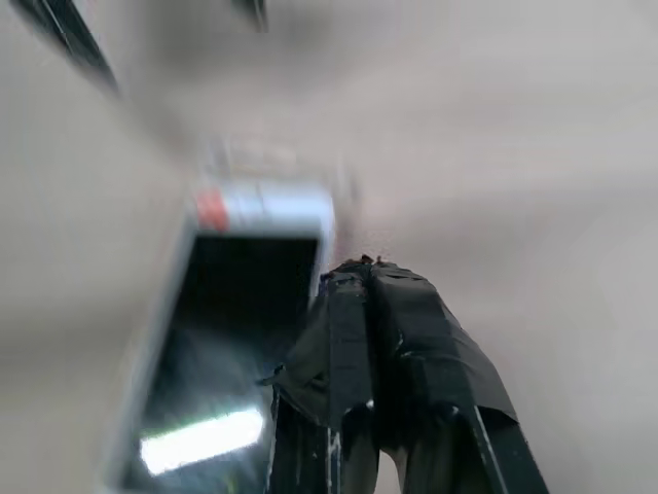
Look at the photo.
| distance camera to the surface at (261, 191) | 16.4 cm |
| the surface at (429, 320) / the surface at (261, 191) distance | 11.2 cm |
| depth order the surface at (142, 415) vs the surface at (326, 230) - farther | The surface at (326, 230) |
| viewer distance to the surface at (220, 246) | 15.6 cm |
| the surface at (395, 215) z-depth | 15.5 cm |
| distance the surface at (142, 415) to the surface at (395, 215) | 11.2 cm |
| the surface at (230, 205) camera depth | 16.2 cm |
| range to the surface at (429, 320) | 6.6 cm |
